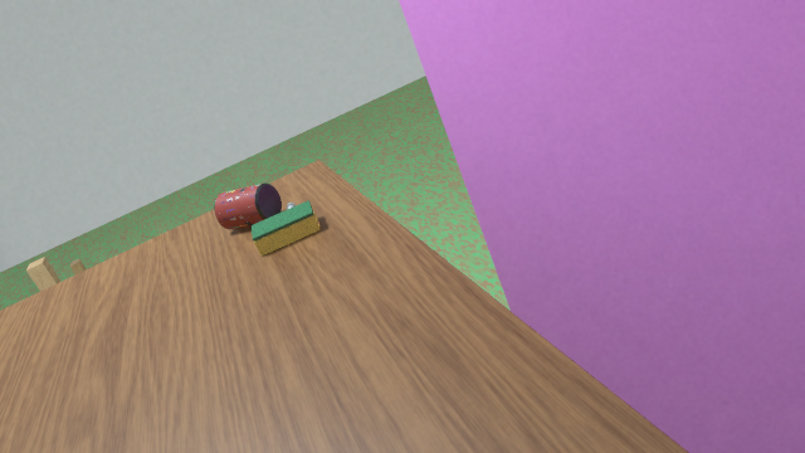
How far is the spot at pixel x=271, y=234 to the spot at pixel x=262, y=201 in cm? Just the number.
14.0

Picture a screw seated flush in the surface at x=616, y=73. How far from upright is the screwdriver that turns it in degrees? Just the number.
90

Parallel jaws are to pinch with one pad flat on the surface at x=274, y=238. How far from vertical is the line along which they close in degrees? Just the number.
89

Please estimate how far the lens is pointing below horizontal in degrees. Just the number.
22

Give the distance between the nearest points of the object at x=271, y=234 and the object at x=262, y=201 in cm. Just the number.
5.6

